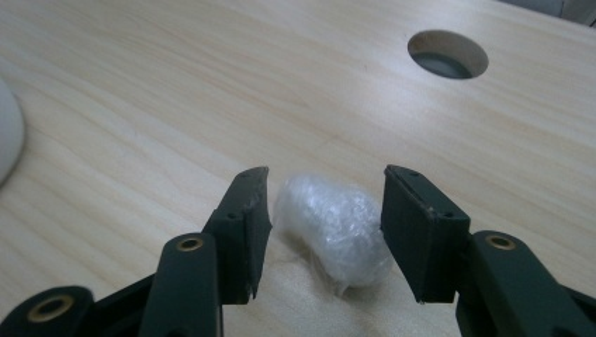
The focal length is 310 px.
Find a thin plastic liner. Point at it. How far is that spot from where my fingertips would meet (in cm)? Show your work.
Where the fingertips would meet: pixel (321, 186), depth ~ 11.2 cm
Thin plastic liner: pixel (328, 212), depth ~ 11.2 cm
Ahead = object depth - fingertip depth = 11.2 - 11.2 = 0.0 cm
Right of the fingertips ~ 0.2 cm
Down from the fingertips ~ 1.0 cm
Total distance = sqrt(ahead**2 + right**2 + down**2) = sqrt(0.0**2 + 0.2**2 + 1.0**2) = 1.0 cm
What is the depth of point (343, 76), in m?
0.181
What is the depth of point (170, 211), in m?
0.132
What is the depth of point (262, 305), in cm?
11.3
